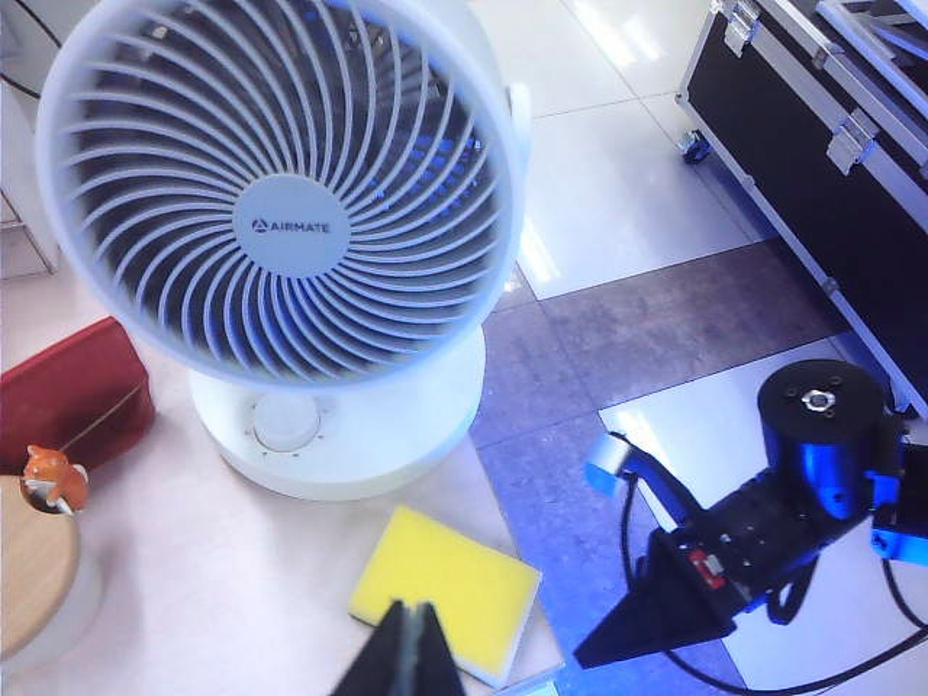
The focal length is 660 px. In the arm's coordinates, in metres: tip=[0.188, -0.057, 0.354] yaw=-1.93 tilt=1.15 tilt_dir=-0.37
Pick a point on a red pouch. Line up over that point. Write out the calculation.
Red pouch: at (73, 393)
Spot straight below the gripper: below the picture
Error right in the picture: about -0.233 m
Error up in the picture: about 0.192 m
Picture right, in the arm's axes = (cos(yaw), sin(yaw)) = (cos(-1.93), sin(-1.93)) = (-0.352, -0.936)
Picture up, in the arm's axes = (-sin(yaw), cos(yaw)) = (0.936, -0.352)
Move = error right * picture right + error up * picture up = -0.233 * (-0.352, -0.936) + 0.192 * (0.936, -0.352) = (0.262, 0.151) m
New position = tip + move = (0.188, -0.057) + (0.262, 0.151) = (0.450, 0.094) m
Distance to move = sqrt(0.262^2 + 0.151^2) = 0.302 m
Lined up to begin with (within 0.02 m)? 0.302 >= 0.02, so no
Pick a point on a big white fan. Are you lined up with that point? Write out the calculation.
Big white fan: at (283, 218)
Spot straight below the gripper: below the picture
Error right in the picture: about -0.068 m
Error up in the picture: about 0.172 m
Picture right, in the arm's axes = (cos(yaw), sin(yaw)) = (cos(-1.93), sin(-1.93)) = (-0.352, -0.936)
Picture up, in the arm's axes = (-sin(yaw), cos(yaw)) = (0.936, -0.352)
Move = error right * picture right + error up * picture up = -0.068 * (-0.352, -0.936) + 0.172 * (0.936, -0.352) = (0.185, 0.003) m
New position = tip + move = (0.188, -0.057) + (0.185, 0.003) = (0.373, -0.054) m
Distance to move = sqrt(0.185^2 + 0.003^2) = 0.185 m
Lined up (within 0.02 m)? 0.185 >= 0.02, so no
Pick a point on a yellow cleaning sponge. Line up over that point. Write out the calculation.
Yellow cleaning sponge: at (447, 592)
Spot straight below the gripper: below the picture
Error right in the picture: about 0.004 m
Error up in the picture: about 0.094 m
Picture right, in the arm's axes = (cos(yaw), sin(yaw)) = (cos(-1.93), sin(-1.93)) = (-0.352, -0.936)
Picture up, in the arm's axes = (-sin(yaw), cos(yaw)) = (0.936, -0.352)
Move = error right * picture right + error up * picture up = 0.004 * (-0.352, -0.936) + 0.094 * (0.936, -0.352) = (0.087, -0.037) m
New position = tip + move = (0.188, -0.057) + (0.087, -0.037) = (0.275, -0.094) m
Distance to move = sqrt(0.087^2 + (-0.037)^2) = 0.095 m
Lined up to begin with (within 0.02 m)? 0.095 >= 0.02, so no
